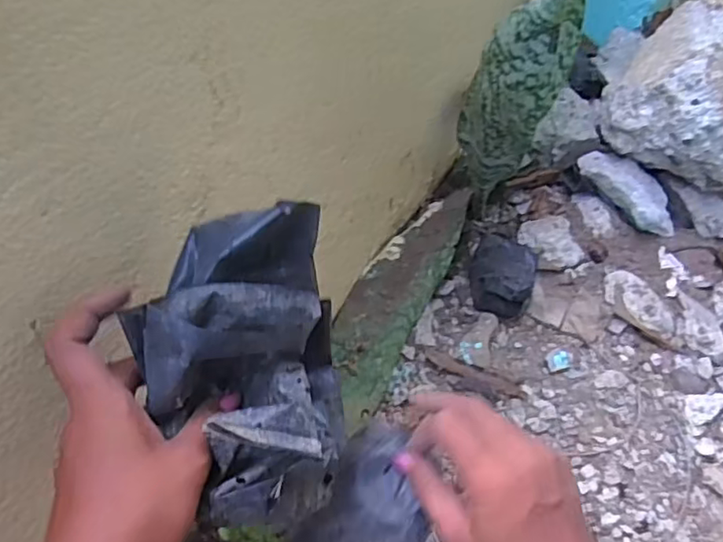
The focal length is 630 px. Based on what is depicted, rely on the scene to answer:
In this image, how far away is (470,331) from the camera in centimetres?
73.7

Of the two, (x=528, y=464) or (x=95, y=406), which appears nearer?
(x=95, y=406)

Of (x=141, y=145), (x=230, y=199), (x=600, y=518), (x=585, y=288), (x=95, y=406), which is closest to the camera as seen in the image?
(x=95, y=406)

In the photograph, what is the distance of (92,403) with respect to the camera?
0.875 feet

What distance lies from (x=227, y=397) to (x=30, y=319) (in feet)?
0.33

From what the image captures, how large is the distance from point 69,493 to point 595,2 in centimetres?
114.1

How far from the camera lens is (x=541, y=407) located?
67.6 centimetres

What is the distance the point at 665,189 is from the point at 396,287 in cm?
46.3

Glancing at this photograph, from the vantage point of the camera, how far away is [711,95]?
743 millimetres

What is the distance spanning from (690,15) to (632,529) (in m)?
0.70

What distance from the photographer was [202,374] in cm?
30.5

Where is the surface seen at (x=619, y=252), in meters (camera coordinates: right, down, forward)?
(0.356, -0.024, 0.849)

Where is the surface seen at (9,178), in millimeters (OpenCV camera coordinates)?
(-150, -39, 277)

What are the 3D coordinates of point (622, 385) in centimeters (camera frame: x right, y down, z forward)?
(30.3, 13.4, 70.8)

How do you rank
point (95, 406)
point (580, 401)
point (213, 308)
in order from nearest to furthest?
point (95, 406)
point (213, 308)
point (580, 401)

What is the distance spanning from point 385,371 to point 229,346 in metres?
0.40

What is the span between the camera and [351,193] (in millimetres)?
634

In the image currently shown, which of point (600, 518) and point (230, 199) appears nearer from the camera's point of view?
point (230, 199)

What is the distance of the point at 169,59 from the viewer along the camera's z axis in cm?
34.4

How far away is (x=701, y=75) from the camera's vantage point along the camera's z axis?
2.434 feet

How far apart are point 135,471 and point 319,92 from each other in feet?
1.13

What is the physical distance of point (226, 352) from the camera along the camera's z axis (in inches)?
11.06

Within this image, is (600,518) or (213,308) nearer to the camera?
(213,308)
